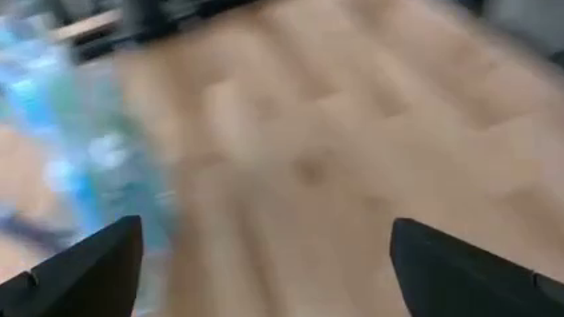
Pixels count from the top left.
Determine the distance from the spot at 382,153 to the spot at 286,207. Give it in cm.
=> 10.7 centimeters
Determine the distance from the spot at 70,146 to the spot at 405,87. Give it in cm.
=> 35.5 centimeters
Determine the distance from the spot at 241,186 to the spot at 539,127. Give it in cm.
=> 27.4 centimeters
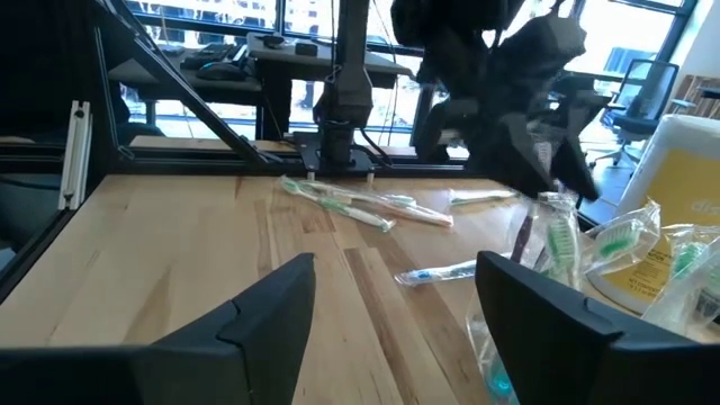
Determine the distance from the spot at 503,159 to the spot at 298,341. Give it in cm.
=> 22.9 centimeters
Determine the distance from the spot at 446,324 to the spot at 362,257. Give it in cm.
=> 12.8 centimeters
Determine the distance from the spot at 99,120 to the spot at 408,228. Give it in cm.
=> 45.2 centimeters
